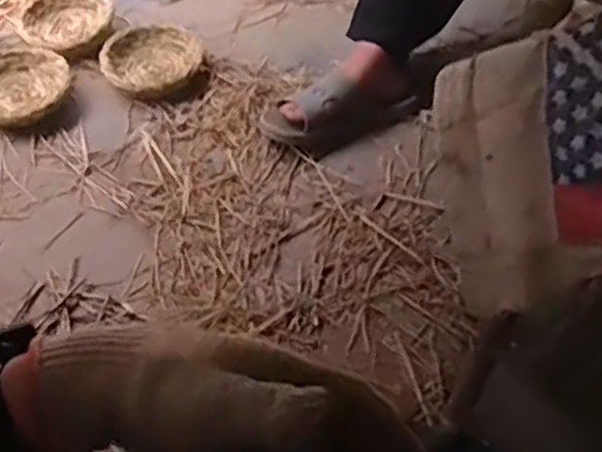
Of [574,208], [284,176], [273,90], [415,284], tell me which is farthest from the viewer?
[273,90]

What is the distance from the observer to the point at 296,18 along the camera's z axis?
155.7 centimetres

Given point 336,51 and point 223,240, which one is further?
point 336,51

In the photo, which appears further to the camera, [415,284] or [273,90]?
[273,90]

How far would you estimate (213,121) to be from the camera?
133.3cm

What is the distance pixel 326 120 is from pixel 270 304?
14.28 inches

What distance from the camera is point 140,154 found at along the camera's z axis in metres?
1.272

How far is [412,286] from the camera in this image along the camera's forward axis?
111.5cm

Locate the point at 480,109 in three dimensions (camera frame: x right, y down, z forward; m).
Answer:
(0.155, -0.102, 0.740)

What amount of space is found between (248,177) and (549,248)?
2.064 feet

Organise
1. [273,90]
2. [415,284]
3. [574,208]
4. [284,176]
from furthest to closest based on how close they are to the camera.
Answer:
[273,90]
[284,176]
[415,284]
[574,208]

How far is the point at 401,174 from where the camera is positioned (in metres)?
1.274

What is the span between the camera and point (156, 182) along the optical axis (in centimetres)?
123.7

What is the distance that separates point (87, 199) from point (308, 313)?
0.409 metres

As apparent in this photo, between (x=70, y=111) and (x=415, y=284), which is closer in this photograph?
(x=415, y=284)

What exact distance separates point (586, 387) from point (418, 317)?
276 mm

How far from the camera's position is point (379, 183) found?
126.1 cm

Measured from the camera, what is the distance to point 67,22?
4.876ft

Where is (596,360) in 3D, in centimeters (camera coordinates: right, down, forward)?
(29.3, 13.8, 83.7)

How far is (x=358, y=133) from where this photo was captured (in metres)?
1.320

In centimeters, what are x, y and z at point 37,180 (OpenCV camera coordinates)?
(-43.3, -7.8, 122.3)

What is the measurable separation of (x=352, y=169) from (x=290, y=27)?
15.95 inches

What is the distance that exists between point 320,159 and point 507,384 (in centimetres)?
53.6
